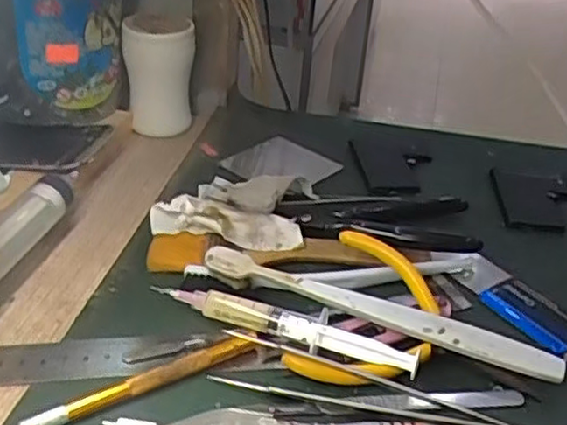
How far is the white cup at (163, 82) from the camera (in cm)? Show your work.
Endpoints: (158, 14), (158, 137)
True span ≈ 9.7 cm
Apparent span = 137 - 14 = 123 px
Focal length ≈ 680 px
Distance from the camera = focal length · true span / apparent span = 680 · 9.7 / 123 = 53.6 cm
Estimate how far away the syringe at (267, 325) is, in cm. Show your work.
Endpoints: (151, 286), (418, 367)
True span ≈ 14.0 cm
Apparent span = √((418 - 151)² + (367 - 286)²) = 279 px
Distance from the camera = focal length · true span / apparent span = 680 · 14.0 / 279 = 34.1 cm
